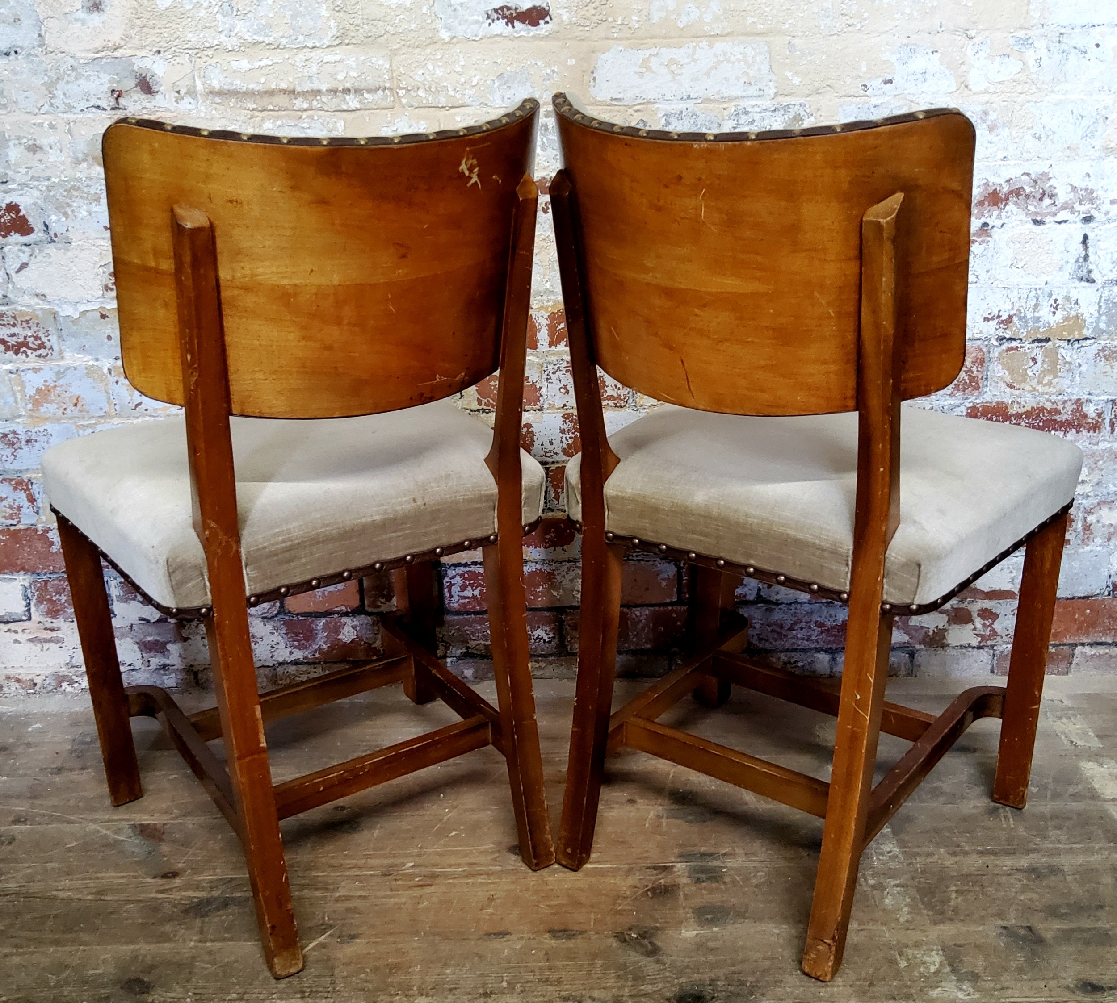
Estimate depth: the red brick at (x=1046, y=415).
A) 2.18 m
B) 1.10 m
C) 4.31 m
Answer: A
If you stretched a string from the wooden chair at (x=772, y=482) straight to the whitewashed brick at (x=300, y=81), how long would it be?
A) 2.92 m
B) 0.40 m
C) 1.51 m
D) 0.78 m
Answer: D
The whitewashed brick at (x=300, y=81) or the beige fabric seat cushion at (x=816, y=491), farther from camera?
A) the beige fabric seat cushion
B) the whitewashed brick
Answer: B
what depth is the curved chair backrest at (x=322, y=261) at
A) 1.54 m
B) 2.39 m
Answer: A
What distance separates the wooden chair at (x=772, y=482) from the camera?
A) 0.80 m
B) 3.49 m
C) 1.67 m
D) 0.38 m
Answer: C
Does the camera see the point at (x=700, y=320) at a greater distance than the point at (x=1098, y=422)?
A) No
B) Yes
Answer: A
